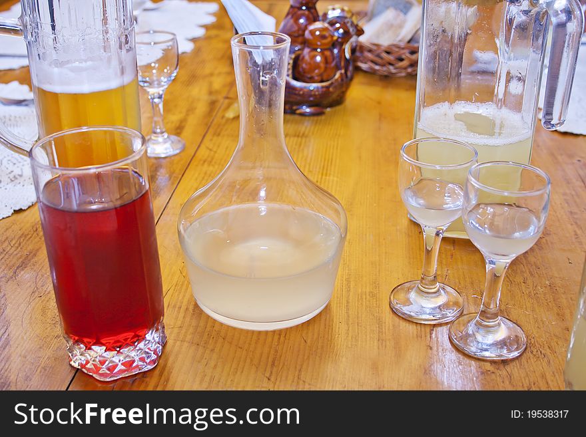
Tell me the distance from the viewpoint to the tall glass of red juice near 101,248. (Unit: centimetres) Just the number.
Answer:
63.2
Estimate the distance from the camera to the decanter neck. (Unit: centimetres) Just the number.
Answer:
69.8
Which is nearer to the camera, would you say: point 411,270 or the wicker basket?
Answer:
point 411,270
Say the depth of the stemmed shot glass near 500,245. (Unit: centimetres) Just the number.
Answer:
65.3
